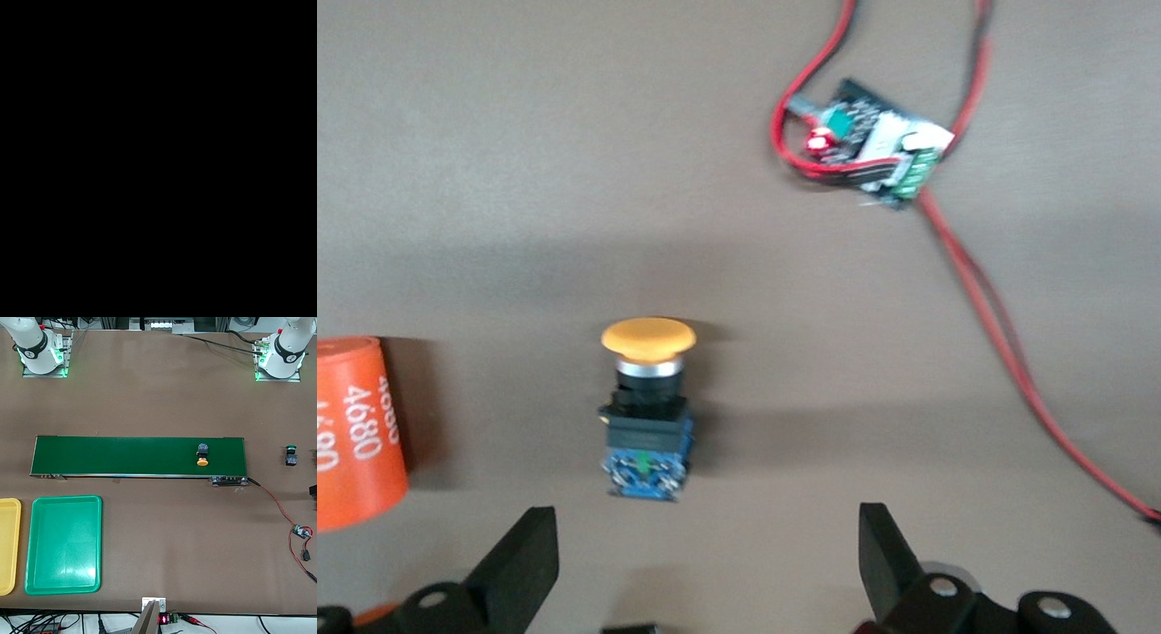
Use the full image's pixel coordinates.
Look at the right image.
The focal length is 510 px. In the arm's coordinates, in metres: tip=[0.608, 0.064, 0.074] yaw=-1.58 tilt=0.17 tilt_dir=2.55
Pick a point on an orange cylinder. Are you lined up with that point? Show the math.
Orange cylinder: pixel (356, 431)
Going straight down, the gripper lands at: (737, 412)
Offset right in the image ≈ -0.170 m
Offset up in the image ≈ 0.000 m
Image right, in the arm's axes = (cos(yaw), sin(yaw)) = (cos(-1.58), sin(-1.58)) = (-0.009, -1.000)
Image up, in the arm's axes = (-sin(yaw), cos(yaw)) = (1.000, -0.009)
Move = offset right * image right + offset up * image up = -0.170 * (-0.009, -1.000) + 0.000 * (1.000, -0.009) = (0.002, 0.170) m
New position = tip + move = (0.608, 0.064) + (0.002, 0.170) = (0.610, 0.234) m
Length of the move = sqrt(0.002^2 + 0.170^2) = 0.170 m
Lined up (within 0.02 m)? 0.170 >= 0.02, so no
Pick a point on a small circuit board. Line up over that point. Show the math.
Small circuit board: pixel (871, 138)
Going straight down, the gripper lands at: (737, 412)
Offset right in the image ≈ 0.057 m
Offset up in the image ≈ 0.122 m
Image right, in the arm's axes = (cos(yaw), sin(yaw)) = (cos(-1.58), sin(-1.58)) = (-0.009, -1.000)
Image up, in the arm's axes = (-sin(yaw), cos(yaw)) = (1.000, -0.009)
Move = offset right * image right + offset up * image up = 0.057 * (-0.009, -1.000) + 0.122 * (1.000, -0.009) = (0.121, -0.058) m
New position = tip + move = (0.608, 0.064) + (0.121, -0.058) = (0.729, 0.006) m
Length of the move = sqrt(0.121^2 + (-0.058)^2) = 0.134 m
Lined up before moving (within 0.02 m)? 0.134 >= 0.02, so no
